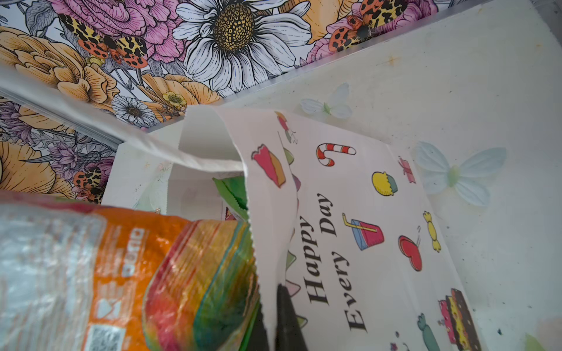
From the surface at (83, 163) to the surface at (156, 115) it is 0.295 m.
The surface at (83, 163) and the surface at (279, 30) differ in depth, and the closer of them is the surface at (279, 30).
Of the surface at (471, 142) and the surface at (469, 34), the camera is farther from the surface at (469, 34).
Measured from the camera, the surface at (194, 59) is 0.485 m away.
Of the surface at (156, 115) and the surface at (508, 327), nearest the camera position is the surface at (508, 327).
